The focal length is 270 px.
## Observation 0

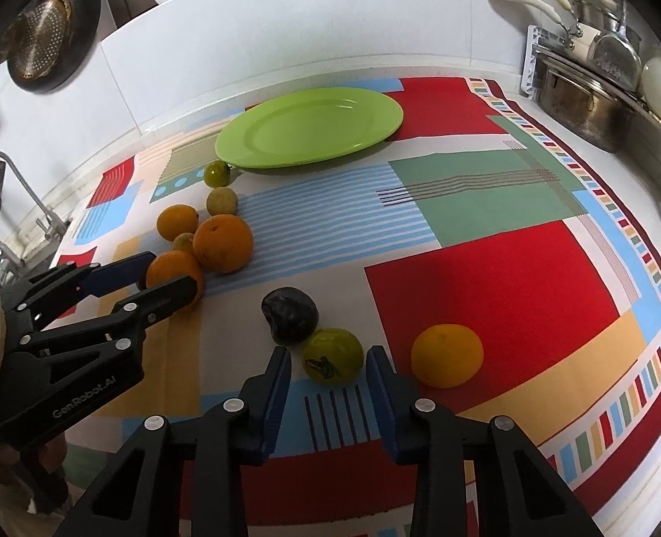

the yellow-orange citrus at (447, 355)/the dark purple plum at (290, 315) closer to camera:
The yellow-orange citrus
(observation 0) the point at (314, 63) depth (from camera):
33.0 centimetres
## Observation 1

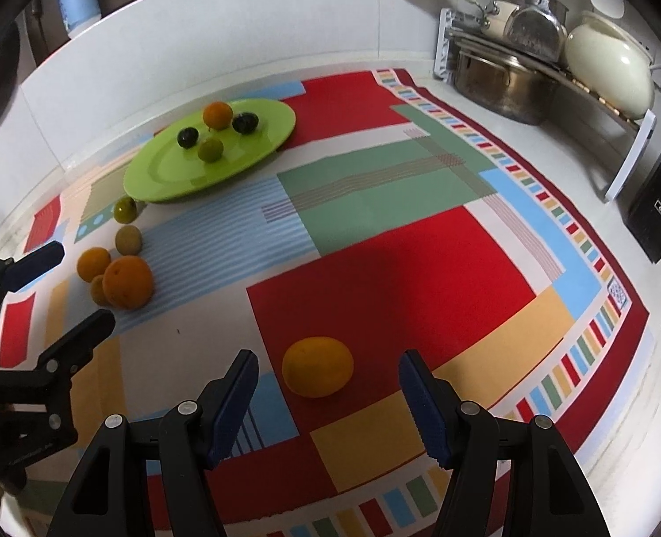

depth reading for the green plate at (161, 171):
26.4 centimetres
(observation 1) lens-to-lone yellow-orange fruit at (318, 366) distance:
12.1 centimetres
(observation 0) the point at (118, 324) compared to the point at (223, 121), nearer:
The point at (118, 324)
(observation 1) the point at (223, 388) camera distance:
8.4 centimetres
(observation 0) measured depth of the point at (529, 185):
20.1 centimetres
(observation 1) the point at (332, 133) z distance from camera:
28.3 centimetres
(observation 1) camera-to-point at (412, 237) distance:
19.4 centimetres
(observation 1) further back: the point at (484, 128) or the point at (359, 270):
The point at (484, 128)
